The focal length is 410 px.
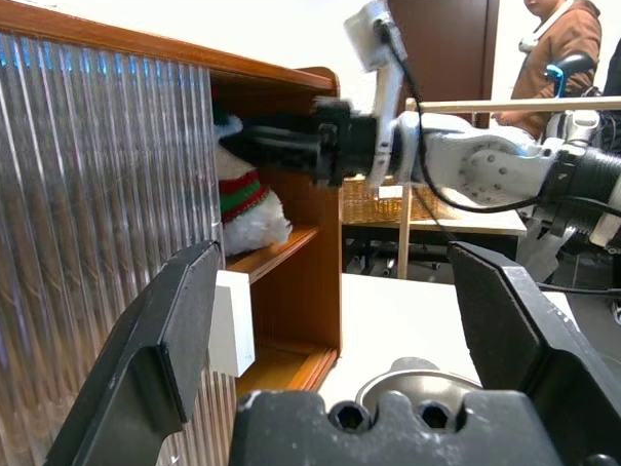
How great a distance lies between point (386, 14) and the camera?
0.952 feet

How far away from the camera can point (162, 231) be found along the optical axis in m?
0.217

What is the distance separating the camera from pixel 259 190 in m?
0.347

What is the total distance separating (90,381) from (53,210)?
0.122 meters

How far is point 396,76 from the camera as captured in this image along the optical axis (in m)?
0.304

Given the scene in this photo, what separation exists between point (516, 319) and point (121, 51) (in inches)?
7.54

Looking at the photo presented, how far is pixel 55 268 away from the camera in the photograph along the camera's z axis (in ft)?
0.534

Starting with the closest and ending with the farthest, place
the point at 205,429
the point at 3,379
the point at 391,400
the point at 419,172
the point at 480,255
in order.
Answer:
the point at 391,400, the point at 480,255, the point at 3,379, the point at 205,429, the point at 419,172

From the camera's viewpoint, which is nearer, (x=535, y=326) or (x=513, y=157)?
(x=535, y=326)

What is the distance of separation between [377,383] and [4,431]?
293 millimetres

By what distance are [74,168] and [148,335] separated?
12.8 centimetres

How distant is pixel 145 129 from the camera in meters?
0.202

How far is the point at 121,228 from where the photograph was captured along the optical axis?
0.629 feet

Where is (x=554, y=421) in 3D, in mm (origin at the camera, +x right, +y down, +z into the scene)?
(43, 34, 71)

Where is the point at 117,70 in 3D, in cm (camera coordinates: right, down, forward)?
(-8.8, -7.4, 18.4)

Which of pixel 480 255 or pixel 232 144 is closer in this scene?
pixel 480 255

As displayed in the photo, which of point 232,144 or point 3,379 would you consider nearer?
point 3,379

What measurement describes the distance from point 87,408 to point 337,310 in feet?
1.386

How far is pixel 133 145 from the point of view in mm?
196

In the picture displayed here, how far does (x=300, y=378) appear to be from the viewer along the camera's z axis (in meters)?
0.417

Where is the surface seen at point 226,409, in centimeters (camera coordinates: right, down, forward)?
(-5.7, 11.9, 27.2)

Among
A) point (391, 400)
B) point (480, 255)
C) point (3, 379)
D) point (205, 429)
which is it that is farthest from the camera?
point (205, 429)

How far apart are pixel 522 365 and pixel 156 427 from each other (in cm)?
6.8
